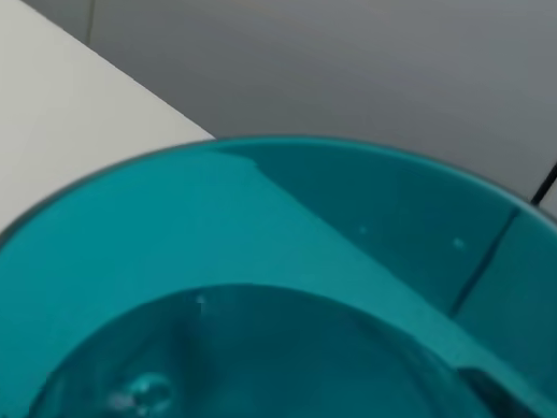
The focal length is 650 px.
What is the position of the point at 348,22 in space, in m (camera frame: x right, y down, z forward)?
(0.045, -0.119, 0.421)

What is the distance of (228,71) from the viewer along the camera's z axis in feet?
1.564

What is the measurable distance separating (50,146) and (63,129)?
16 mm

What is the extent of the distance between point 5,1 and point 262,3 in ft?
0.529

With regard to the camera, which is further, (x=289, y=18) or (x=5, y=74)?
(x=289, y=18)

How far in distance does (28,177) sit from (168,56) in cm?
24.3

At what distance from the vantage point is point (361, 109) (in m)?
0.441

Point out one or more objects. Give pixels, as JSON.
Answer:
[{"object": "teal tumbler", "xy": [232, 280]}]

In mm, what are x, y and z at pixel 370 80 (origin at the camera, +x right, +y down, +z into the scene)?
(60, -84, 430)

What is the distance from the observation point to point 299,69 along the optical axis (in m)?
0.451

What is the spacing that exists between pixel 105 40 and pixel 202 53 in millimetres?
87

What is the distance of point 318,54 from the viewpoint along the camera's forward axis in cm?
44.1

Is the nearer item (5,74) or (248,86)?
(5,74)

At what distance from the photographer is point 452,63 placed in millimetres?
401

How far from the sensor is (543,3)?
0.366 meters

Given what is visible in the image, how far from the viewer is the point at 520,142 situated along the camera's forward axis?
1.308 ft

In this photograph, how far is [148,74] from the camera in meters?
0.510
